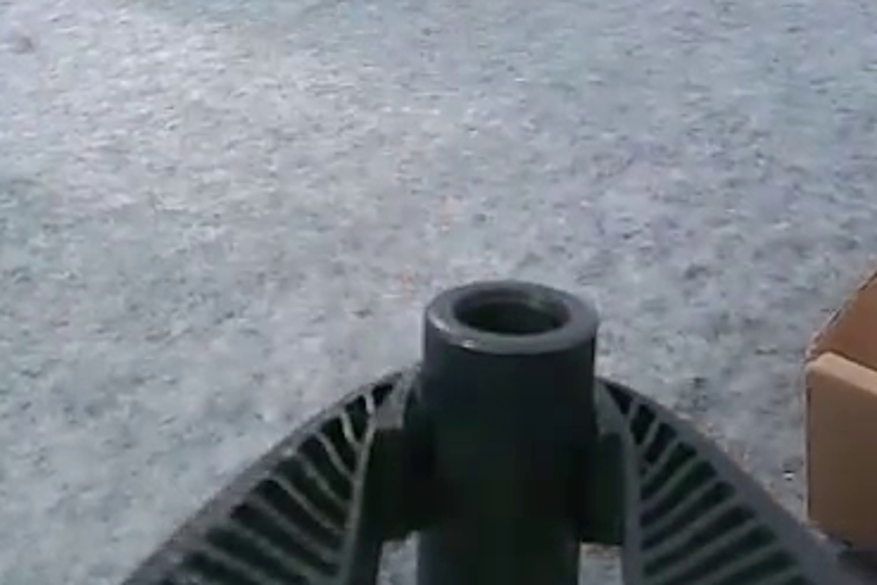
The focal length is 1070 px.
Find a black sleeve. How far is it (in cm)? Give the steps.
Position in the image: (502, 462)
Opposite edges: (407, 463), (593, 461)
Size in the image = √((593 - 407)² + (463 - 461)²) = 186 px
Real size ≈ 2.0 cm
Distance = focal length × real size / size in the image = 1070 × 2.0 / 186 = 11.5 cm
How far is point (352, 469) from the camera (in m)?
0.10
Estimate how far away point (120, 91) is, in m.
0.44
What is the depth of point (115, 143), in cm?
39.2
